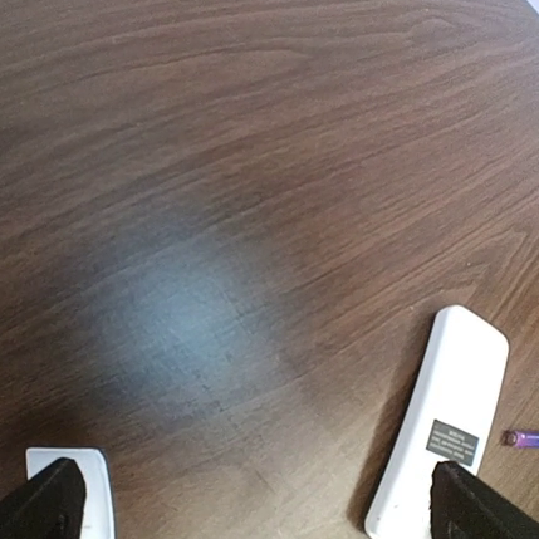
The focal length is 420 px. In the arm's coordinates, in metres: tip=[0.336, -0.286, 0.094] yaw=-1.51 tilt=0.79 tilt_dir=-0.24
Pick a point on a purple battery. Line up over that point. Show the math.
Purple battery: pixel (515, 439)
Where the gripper would land: (199, 452)
Error right in the picture ≈ 0.193 m
Error up in the picture ≈ -0.010 m (as if seen from straight overhead; perspective puts the point's pixel above the landing spot)
Picture right, in the arm's axes = (cos(yaw), sin(yaw)) = (cos(-1.51), sin(-1.51)) = (0.061, -0.998)
Picture up, in the arm's axes = (-sin(yaw), cos(yaw)) = (0.998, 0.061)
Move = error right · picture right + error up · picture up = 0.193 · (0.061, -0.998) + (-0.010) · (0.998, 0.061) = (0.002, -0.193) m
New position = tip + move = (0.336, -0.286) + (0.002, -0.193) = (0.338, -0.479) m
Distance to move = √(0.002² + (-0.193)²) = 0.193 m
Lined up to begin with (within 0.02 m)? 0.193 ≥ 0.02, so no
